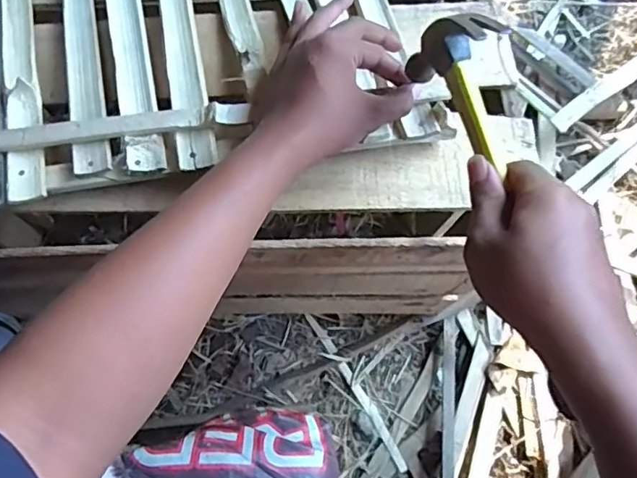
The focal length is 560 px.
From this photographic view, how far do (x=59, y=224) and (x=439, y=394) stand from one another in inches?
23.36

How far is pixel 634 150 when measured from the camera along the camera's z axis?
883mm

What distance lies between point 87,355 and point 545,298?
246 mm

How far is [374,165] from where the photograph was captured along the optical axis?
49.3 centimetres

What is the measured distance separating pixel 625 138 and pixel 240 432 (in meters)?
0.706

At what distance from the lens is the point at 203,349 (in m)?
0.781

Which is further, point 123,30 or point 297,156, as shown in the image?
point 123,30

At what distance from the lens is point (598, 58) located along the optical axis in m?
0.940

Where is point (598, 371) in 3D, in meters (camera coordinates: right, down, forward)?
(0.134, 0.063, 0.302)

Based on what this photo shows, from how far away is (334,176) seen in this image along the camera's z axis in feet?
1.592

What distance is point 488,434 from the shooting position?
0.781m

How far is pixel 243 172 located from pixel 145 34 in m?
0.218

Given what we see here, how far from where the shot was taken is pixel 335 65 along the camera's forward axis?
41.1 centimetres

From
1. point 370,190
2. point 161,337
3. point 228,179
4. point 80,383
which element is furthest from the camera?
point 370,190

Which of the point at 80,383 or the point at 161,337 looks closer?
the point at 80,383

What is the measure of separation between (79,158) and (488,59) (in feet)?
1.233

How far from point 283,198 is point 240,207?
108 millimetres

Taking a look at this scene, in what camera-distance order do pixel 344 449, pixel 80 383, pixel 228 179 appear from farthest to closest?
pixel 344 449
pixel 228 179
pixel 80 383

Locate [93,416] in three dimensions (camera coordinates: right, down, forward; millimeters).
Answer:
(-121, 93, 289)

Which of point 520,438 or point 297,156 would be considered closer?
point 297,156

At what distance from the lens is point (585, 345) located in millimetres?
306

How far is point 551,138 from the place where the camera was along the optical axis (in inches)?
35.06

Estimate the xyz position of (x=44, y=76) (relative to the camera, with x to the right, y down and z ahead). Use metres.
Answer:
(-0.260, -0.153, 0.485)
